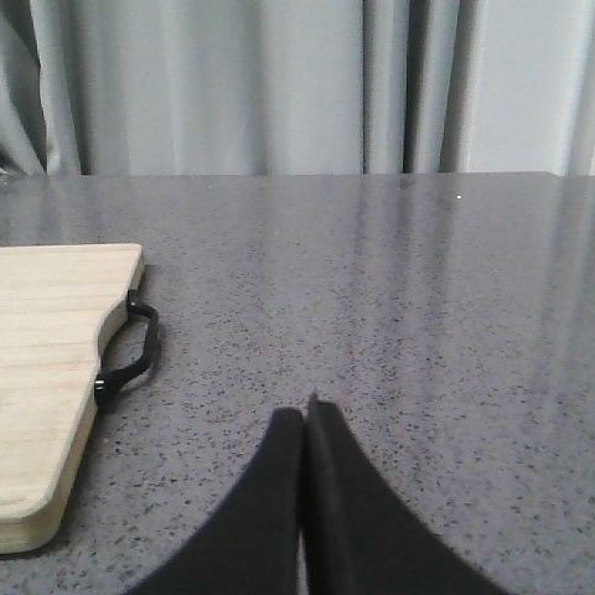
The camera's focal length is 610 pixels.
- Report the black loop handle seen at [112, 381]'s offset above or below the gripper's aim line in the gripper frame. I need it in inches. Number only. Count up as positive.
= -2.8
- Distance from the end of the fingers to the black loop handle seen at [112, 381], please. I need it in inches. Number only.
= 7.6
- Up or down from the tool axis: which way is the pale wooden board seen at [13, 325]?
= down
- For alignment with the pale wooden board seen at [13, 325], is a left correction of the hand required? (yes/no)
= yes
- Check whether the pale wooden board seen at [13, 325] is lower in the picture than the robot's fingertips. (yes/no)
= no
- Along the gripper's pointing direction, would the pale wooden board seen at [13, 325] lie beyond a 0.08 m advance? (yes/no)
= yes
